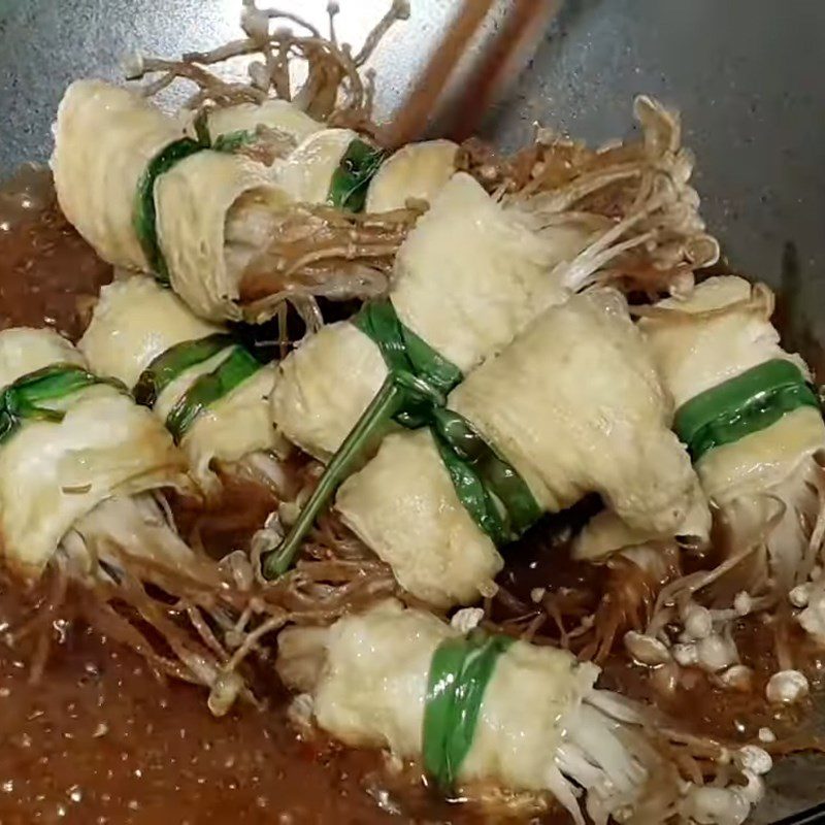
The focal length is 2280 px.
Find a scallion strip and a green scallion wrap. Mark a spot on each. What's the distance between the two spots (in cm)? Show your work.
Scallion strip: at (353, 458), depth ≈ 46.9 cm
Green scallion wrap: at (456, 701), depth ≈ 44.5 cm
Difference in the image plane ≈ 5.2 cm
Depth difference = 46.9 - 44.5 = 2.4 cm
Total distance = √(difference in the image plane² + depth difference²) = √(5.2² + 2.4²) = 5.7 cm
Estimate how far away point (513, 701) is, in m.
0.444
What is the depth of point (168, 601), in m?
0.491
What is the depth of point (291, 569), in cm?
47.9
